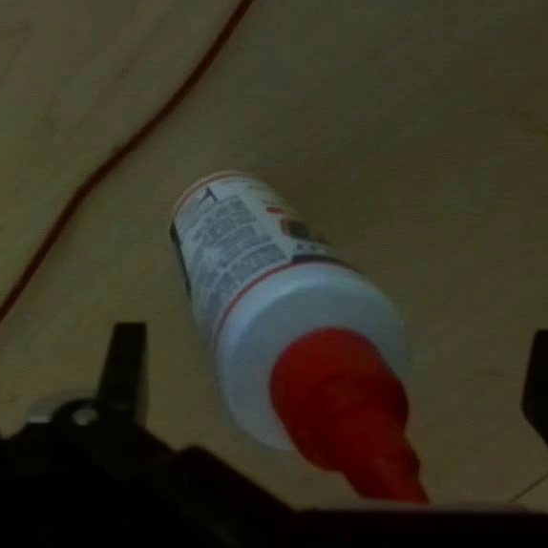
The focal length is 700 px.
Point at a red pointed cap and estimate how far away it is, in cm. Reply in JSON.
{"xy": [334, 384], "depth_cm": 13.4}
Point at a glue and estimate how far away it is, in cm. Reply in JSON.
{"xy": [301, 325], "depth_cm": 14.8}
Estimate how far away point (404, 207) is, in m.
0.246
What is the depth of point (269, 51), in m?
0.215
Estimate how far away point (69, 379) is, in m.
0.246
